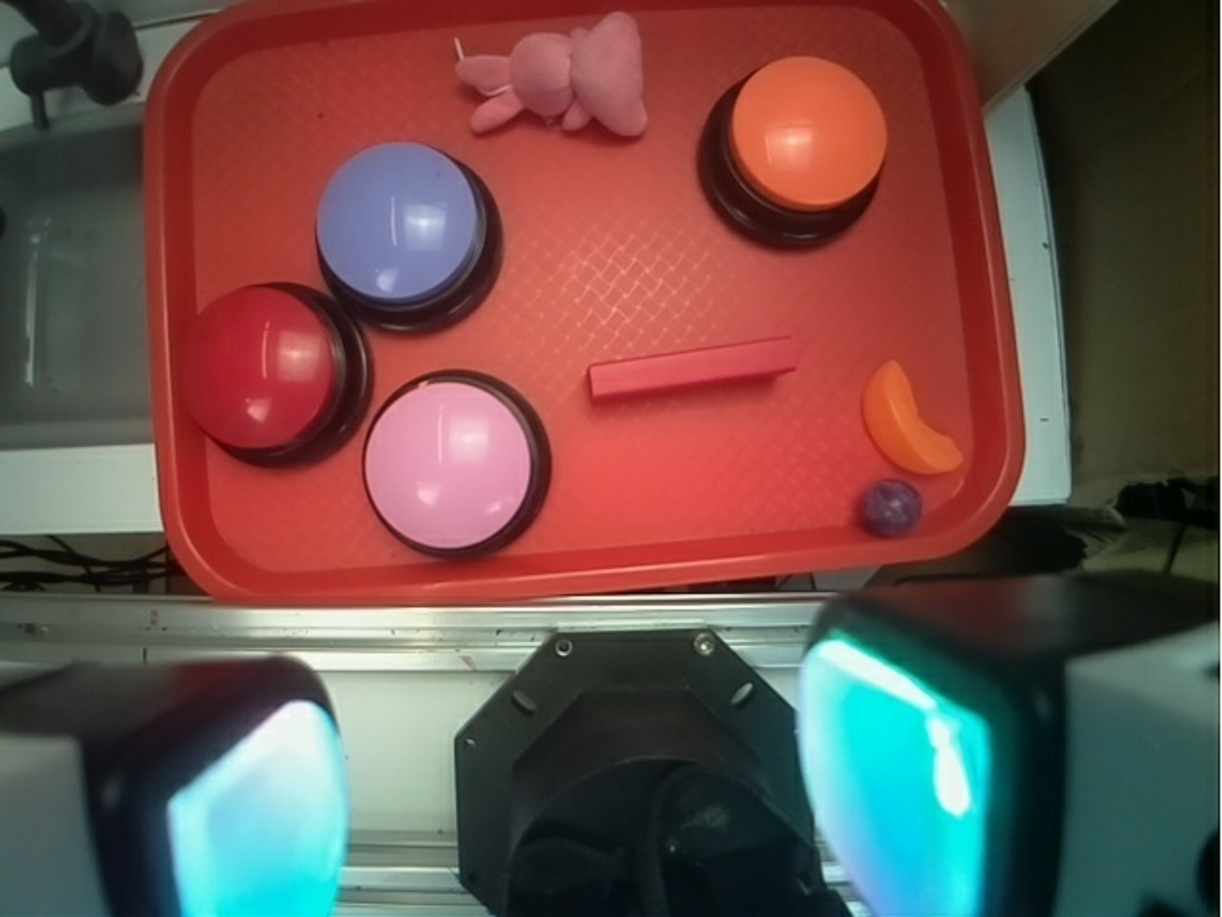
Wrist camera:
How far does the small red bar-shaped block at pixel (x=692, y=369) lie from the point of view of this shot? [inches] around 11 inches
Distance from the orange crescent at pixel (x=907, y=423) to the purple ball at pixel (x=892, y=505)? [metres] around 0.04 metres
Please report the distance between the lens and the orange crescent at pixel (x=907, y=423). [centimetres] around 29 centimetres
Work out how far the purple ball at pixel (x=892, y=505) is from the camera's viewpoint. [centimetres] around 28 centimetres
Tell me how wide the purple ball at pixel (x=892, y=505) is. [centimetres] around 3 centimetres
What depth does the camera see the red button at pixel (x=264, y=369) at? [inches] around 10 inches
